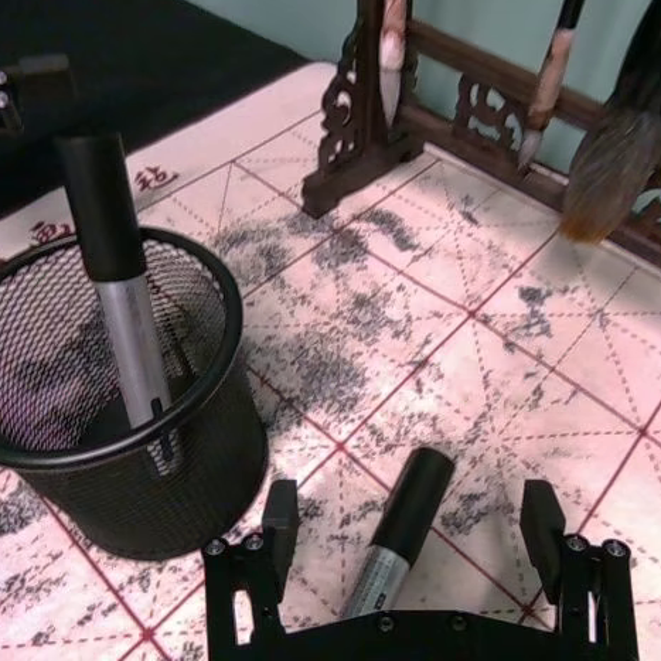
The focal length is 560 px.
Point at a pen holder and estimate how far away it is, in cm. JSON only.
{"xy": [176, 477], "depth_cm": 17.3}
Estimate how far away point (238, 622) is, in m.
0.199
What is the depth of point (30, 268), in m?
0.185
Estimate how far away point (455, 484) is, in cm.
23.6
